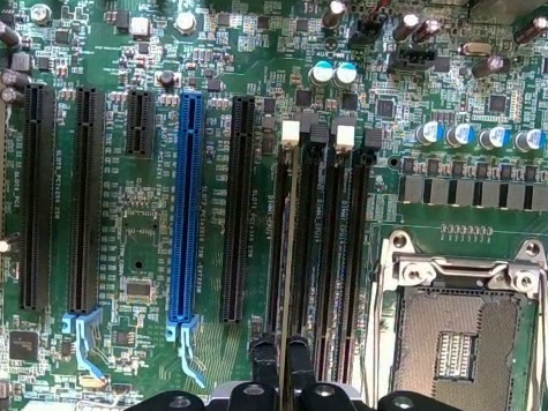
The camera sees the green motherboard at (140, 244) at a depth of 18 cm.
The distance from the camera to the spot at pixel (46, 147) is 17 cm.
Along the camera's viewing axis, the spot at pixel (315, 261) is 19 cm out.
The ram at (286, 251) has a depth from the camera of 18 cm.
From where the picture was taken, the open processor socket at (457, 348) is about 19 cm away.
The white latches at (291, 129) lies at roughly 17 cm from the camera.
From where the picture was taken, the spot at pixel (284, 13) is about 19 cm away.
